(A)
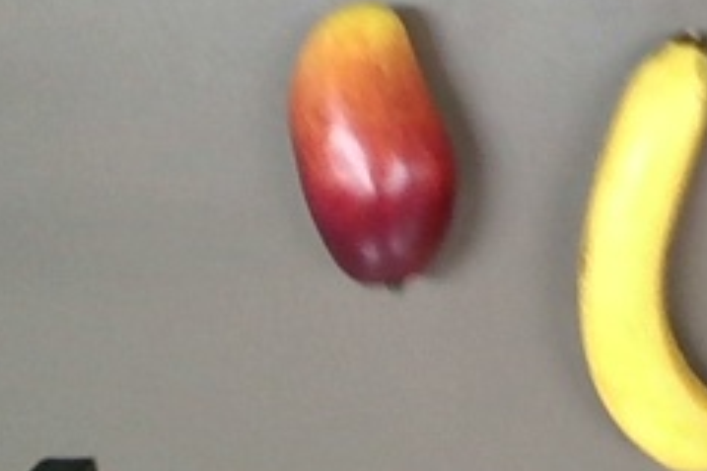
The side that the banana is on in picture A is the right.
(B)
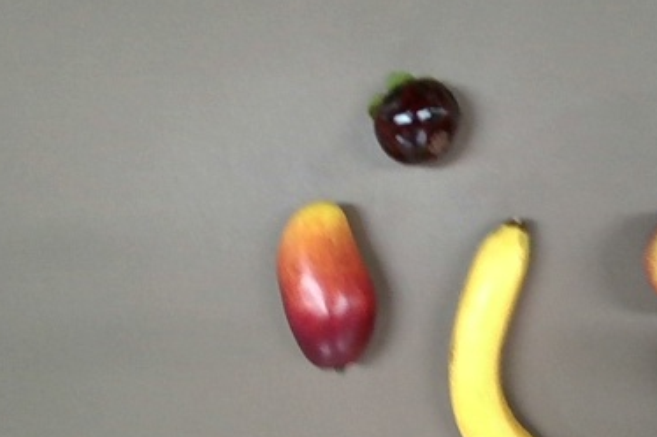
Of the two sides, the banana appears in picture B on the right.
